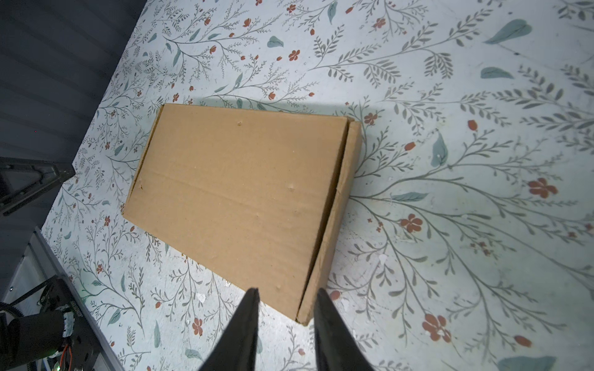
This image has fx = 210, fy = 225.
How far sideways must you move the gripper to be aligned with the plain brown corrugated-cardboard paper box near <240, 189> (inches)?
1.7 in to the left

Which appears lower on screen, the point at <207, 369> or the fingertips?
the point at <207, 369>

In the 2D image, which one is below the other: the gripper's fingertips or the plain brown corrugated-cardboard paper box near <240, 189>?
the gripper's fingertips

